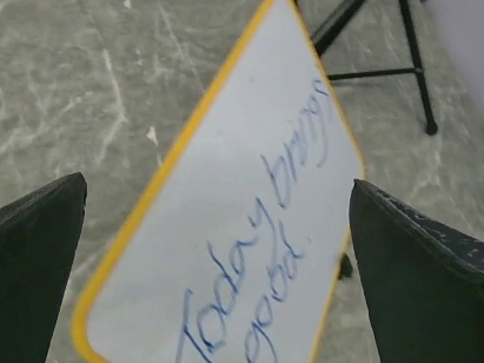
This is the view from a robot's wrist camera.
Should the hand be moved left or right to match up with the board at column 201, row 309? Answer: Left for the board at column 201, row 309.
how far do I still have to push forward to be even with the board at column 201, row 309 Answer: 2.8 cm from the fingertips.
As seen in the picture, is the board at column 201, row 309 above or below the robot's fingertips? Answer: In the picture, the board at column 201, row 309 is below the robot's fingertips.
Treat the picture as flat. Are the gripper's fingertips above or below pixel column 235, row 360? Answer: In the picture, the gripper's fingertips are above pixel column 235, row 360.
